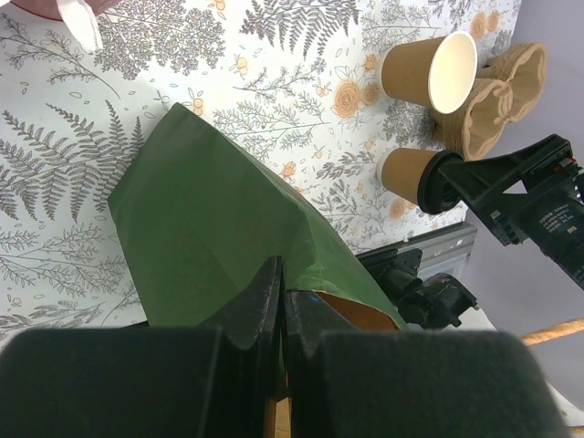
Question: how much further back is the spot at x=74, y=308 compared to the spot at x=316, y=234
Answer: Roughly 0.200m farther from the camera.

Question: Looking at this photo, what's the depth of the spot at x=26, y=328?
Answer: 0.329m or so.

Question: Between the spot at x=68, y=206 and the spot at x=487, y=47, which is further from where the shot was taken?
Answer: Probably the spot at x=487, y=47.

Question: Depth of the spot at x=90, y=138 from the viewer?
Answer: It's 0.305m away.

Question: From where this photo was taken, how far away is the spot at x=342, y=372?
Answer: Somewhere near 0.030m.

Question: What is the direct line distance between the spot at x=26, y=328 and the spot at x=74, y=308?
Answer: It comes to 0.042m.

